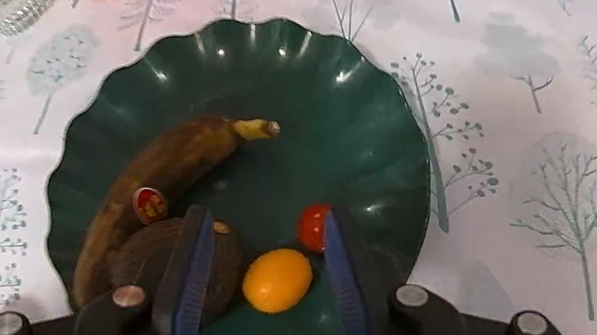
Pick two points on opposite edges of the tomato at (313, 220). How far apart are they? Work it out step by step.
Physical span ≈ 2.5 cm
Opposite edges: (308, 249), (316, 204)
Span in the image = √((316 - 308)² + (249 - 204)²) = 46 px
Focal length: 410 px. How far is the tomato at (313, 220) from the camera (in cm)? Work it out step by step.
Distance from the camera = focal length × physical span / span in the image = 410 × 2.5 / 46 = 22.3 cm
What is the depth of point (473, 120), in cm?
25.3
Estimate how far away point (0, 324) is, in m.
0.06
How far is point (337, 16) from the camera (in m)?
0.32
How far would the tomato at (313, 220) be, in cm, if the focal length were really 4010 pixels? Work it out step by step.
Distance from the camera = focal length × physical span / span in the image = 4010 × 2.5 / 46 = 217.9 cm
